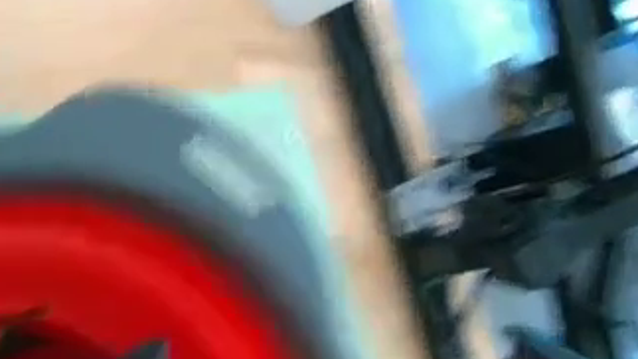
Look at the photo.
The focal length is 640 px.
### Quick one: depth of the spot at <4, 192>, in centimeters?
13.1

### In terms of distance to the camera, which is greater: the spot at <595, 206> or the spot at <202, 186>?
spot at <595, 206>

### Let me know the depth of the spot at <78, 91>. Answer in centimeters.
42.3

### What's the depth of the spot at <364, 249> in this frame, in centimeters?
65.6

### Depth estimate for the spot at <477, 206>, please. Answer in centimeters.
67.6

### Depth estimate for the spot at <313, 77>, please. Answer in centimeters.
66.2

